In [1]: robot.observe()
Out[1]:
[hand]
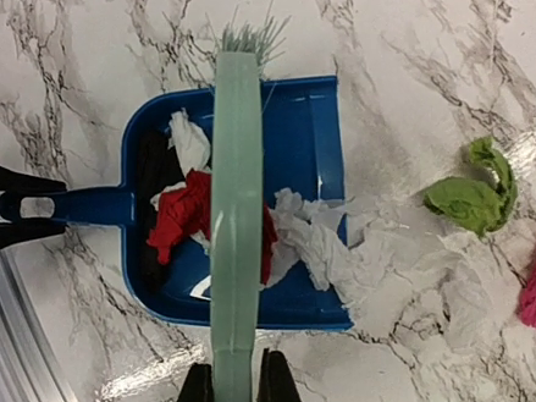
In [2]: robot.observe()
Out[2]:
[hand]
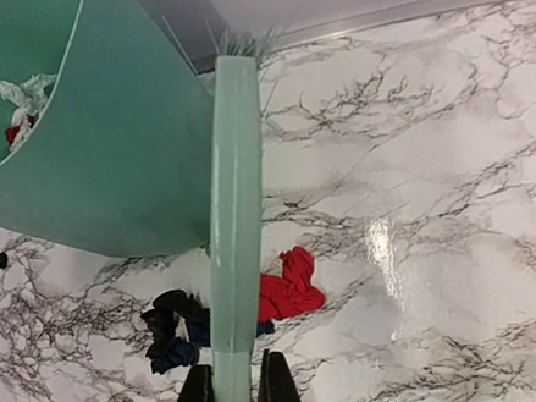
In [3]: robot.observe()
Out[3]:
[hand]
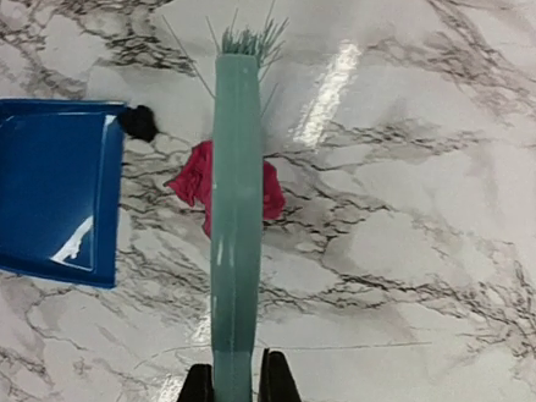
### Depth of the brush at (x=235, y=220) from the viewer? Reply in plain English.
I'd estimate 7.7 cm.

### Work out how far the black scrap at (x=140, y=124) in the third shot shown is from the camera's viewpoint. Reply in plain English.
The black scrap at (x=140, y=124) in the third shot shown sits about 26.3 cm away.

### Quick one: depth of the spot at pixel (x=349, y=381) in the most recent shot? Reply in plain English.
Approximately 27.6 cm.

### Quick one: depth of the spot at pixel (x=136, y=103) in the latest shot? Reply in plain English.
It's roughly 26.6 cm from the lens.

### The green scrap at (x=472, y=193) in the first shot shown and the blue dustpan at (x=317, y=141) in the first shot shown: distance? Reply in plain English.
My estimate is 8.2 cm.

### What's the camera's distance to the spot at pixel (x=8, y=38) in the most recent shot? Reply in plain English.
The depth is 26.8 cm.

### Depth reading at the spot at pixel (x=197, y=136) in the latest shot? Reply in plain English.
26.6 cm.

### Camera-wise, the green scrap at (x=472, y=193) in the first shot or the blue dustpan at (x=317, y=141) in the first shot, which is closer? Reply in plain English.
It's the green scrap.

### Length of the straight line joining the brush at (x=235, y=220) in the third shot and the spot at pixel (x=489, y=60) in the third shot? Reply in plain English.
My estimate is 25.1 cm.

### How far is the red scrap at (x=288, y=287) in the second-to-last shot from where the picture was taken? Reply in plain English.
Maybe 37.7 cm.

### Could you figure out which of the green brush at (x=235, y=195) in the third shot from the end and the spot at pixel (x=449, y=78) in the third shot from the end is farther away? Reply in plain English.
The spot at pixel (x=449, y=78) in the third shot from the end, it's more distant.

